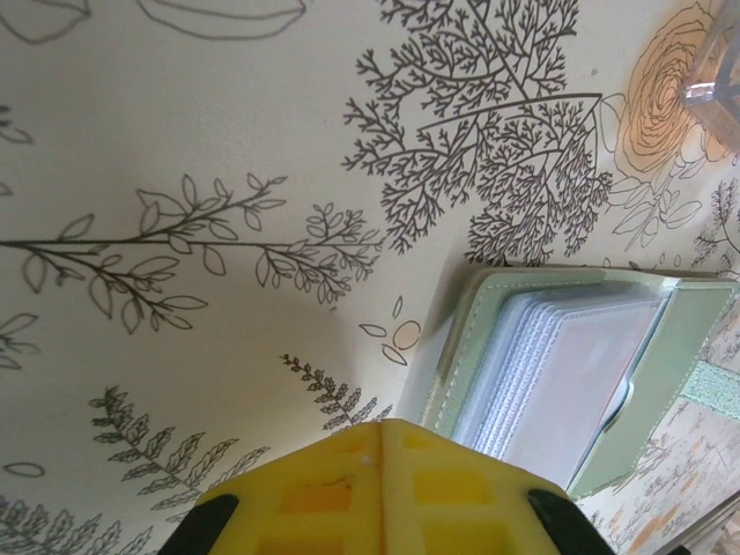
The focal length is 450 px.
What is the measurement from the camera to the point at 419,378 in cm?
10.6

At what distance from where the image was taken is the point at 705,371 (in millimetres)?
207

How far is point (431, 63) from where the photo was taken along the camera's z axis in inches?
2.87

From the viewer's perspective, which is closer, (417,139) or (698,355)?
(417,139)

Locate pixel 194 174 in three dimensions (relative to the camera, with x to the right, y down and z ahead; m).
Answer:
(-0.024, -0.014, 0.061)

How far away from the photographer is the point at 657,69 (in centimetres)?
10.6

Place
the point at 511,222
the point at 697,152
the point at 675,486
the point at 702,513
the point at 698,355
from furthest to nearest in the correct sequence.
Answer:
the point at 702,513, the point at 675,486, the point at 698,355, the point at 697,152, the point at 511,222

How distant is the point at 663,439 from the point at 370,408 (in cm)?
23.3

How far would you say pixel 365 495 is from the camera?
0.210ft

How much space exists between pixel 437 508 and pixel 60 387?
5.5 centimetres

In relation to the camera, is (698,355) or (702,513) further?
(702,513)

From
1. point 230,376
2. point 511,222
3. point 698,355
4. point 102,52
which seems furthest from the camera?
point 698,355

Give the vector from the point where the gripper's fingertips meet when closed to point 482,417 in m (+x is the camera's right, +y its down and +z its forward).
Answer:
(0.025, 0.000, 0.016)

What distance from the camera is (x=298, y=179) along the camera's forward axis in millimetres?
69

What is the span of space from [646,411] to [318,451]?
0.549ft

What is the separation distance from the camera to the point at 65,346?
0.061 meters

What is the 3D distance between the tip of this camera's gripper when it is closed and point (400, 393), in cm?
1.4

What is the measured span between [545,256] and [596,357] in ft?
0.113

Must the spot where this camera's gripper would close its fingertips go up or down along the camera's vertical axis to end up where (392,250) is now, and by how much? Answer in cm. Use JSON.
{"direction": "up", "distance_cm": 4.0}

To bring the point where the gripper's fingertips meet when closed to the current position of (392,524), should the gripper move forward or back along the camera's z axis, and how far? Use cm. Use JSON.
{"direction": "back", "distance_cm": 3.7}

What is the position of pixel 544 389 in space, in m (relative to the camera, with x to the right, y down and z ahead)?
(0.043, 0.028, 0.114)

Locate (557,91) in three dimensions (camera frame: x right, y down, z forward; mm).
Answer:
(38, -38, 91)

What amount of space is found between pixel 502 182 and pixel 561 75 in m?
0.024

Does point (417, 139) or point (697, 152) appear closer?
point (417, 139)

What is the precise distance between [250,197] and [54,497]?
0.184ft

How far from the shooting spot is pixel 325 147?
6.9cm

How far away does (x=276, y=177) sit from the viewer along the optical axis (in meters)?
0.067
